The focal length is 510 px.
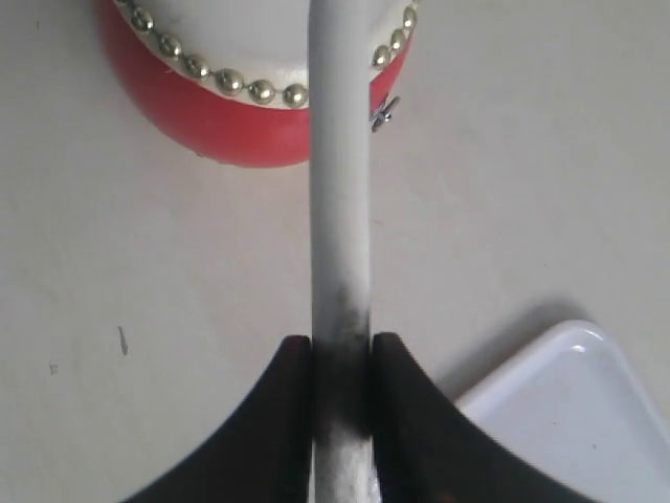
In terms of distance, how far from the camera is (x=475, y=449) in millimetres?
73

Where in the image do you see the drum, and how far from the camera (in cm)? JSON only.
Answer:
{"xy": [210, 119], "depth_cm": 20.2}

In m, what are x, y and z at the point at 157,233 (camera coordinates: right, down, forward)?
(-0.093, 0.001, 0.275)

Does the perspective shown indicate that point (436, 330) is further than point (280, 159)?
Yes

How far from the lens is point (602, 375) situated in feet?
1.048

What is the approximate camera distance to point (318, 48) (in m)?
0.109

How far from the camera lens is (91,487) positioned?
0.246 m

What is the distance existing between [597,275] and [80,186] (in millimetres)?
315

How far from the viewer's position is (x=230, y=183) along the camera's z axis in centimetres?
28.9

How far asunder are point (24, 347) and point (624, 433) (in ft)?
1.113

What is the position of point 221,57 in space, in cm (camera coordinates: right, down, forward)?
(-3.9, -6.0, 17.9)

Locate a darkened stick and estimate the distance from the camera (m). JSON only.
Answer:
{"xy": [340, 157], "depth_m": 0.107}

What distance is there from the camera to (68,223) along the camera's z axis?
0.874ft

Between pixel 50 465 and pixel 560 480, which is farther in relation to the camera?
pixel 560 480

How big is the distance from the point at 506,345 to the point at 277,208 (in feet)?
0.522

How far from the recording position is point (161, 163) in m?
0.283

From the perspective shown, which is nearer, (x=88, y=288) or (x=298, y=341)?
(x=298, y=341)

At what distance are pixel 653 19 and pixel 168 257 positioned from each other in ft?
1.290

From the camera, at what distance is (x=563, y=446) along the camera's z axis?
0.306 m
